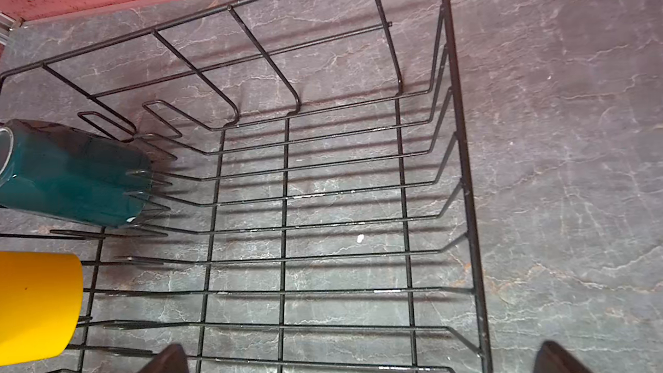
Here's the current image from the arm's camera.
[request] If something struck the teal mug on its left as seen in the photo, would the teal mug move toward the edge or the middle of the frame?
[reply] the middle
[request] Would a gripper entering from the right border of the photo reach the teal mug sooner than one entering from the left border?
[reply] no
